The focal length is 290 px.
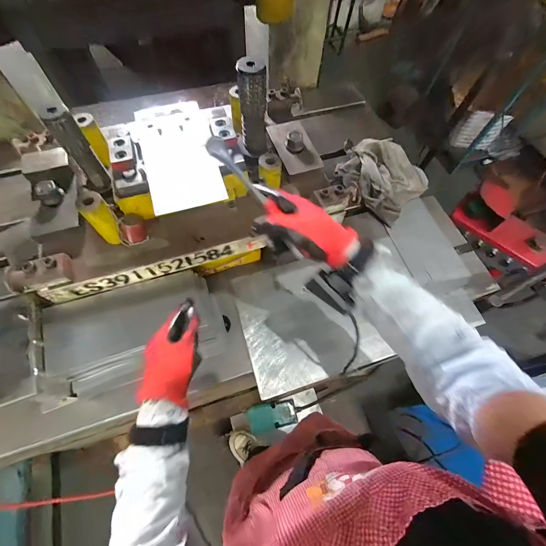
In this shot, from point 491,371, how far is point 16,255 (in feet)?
2.864

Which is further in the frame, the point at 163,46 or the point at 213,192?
the point at 163,46

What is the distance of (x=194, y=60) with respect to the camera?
1.706 meters

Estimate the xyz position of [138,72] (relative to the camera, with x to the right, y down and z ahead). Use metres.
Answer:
(-0.836, -1.243, 1.783)

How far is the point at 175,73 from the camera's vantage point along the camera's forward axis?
5.837ft

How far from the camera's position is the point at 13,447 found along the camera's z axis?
1.730 feet

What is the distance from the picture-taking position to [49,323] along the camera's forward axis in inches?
19.21

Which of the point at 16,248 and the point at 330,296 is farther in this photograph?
the point at 16,248

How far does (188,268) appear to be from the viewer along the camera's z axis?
0.561 m

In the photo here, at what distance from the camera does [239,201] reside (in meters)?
0.579

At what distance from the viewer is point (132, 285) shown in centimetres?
55.5

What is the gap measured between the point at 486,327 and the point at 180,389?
72.52 inches

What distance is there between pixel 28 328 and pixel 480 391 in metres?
0.618

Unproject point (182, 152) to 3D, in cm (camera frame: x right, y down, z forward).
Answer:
(-16.4, -21.8, 52.2)

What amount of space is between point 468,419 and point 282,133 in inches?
23.70

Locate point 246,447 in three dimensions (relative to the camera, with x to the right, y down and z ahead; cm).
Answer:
(-10.6, 71.0, 117.2)

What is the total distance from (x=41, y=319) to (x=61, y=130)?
0.304 m

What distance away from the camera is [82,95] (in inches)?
69.25

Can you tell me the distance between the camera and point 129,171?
1.613 ft

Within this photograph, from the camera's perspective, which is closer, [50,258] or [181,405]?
[181,405]

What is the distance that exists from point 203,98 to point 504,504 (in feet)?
5.041

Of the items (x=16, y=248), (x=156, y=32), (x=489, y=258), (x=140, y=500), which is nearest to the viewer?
(x=140, y=500)

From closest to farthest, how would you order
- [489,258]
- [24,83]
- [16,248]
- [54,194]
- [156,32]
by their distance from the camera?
[54,194]
[16,248]
[24,83]
[489,258]
[156,32]
